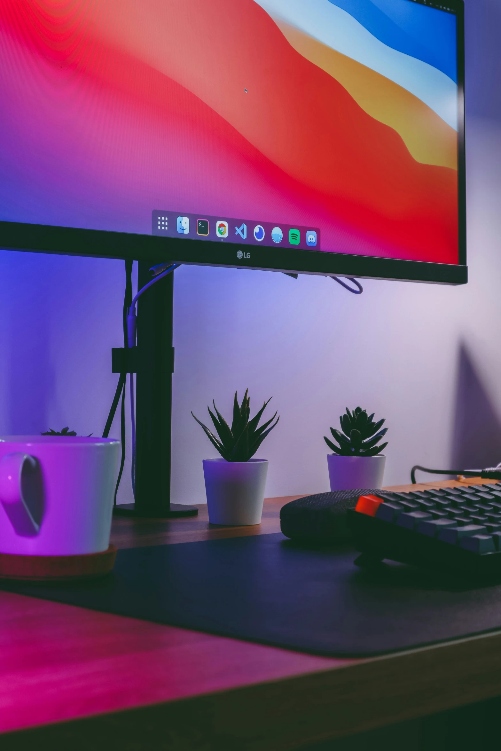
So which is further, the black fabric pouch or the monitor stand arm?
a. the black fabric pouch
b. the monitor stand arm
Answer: b
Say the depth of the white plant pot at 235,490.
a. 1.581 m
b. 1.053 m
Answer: b
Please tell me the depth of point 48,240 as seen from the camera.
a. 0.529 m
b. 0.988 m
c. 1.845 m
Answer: b
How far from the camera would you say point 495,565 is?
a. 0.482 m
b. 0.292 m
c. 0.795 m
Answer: c
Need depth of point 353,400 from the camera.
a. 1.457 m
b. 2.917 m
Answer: a
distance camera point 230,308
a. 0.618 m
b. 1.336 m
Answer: b
